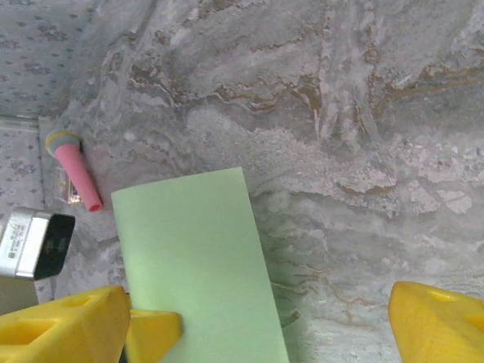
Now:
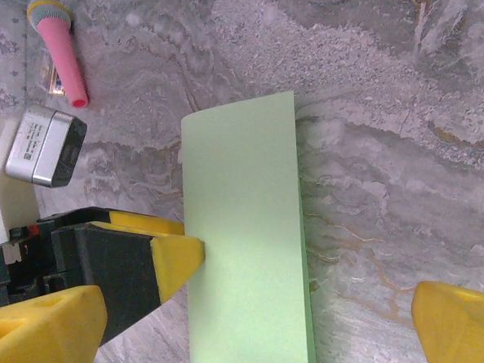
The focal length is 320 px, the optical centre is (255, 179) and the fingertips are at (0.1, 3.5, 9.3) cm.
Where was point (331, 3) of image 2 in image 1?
[263, 114]
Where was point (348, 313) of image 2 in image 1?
[322, 329]
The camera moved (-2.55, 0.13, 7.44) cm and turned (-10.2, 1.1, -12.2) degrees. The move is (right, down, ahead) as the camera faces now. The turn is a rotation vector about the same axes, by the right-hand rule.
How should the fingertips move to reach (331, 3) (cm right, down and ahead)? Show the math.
In image 1: (263, 114)
Lens distortion: small
Corrected for the turn = (263, 114) rotated by (10.2, -1.1, 12.2) degrees = (278, 55)
Parallax in x = 278 − 331 = -53 px
Pixels from centre = 278 − 255 = 23 px
Depth = (focal length × move right − pixels from centre × move ahead) ÷ parallax = (320 × (-2.55) − 23 × 7.44) ÷ (-53) = (-816 − 171.12) ÷ (-53) = -987.12 ÷ (-53) = 18.6 cm
Right of the camera = (x − centre x) × depth ÷ focal length = (331 − 255) × 18.6 ÷ 320 = 4.4 cm
Down from the camera = (y − centre y) × depth ÷ focal length = (3 − 179) × 18.6 ÷ 320 = -10.2 cm
Offset = (right, down, depth) − fingertips = (4.4, -10.2, 18.6) − (0.1, 3.5, 9.3) = (4.3, -13.7, 9.3) cm
Between the fingers? no
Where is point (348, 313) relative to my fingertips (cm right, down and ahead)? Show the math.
In image 1: (322, 329)
Lens distortion: small
Corrected for the turn = (322, 329) rotated by (10.2, -1.1, 12.2) degrees = (286, 273)
Parallax in x = 286 − 348 = -62 px
Pixels from centre = 286 − 255 = 31 px
Depth = (focal length × move right − pixels from centre × move ahead) ÷ parallax = (320 × (-2.55) − 31 × 7.44) ÷ (-62) = (-816 − 230.64) ÷ (-62) = -1046.64 ÷ (-62) = 16.9 cm
Right of the camera = (x − centre x) × depth ÷ focal length = (348 − 255) × 16.9 ÷ 320 = 4.9 cm
Down from the camera = (y − centre y) × depth ÷ focal length = (313 − 179) × 16.9 ÷ 320 = 7.1 cm
Offset = (right, down, depth) − fingertips = (4.9, 7.1, 16.9) − (0.1, 3.5, 9.3) = (4.8, 3.6, 7.6) cm
Between the fingers? no
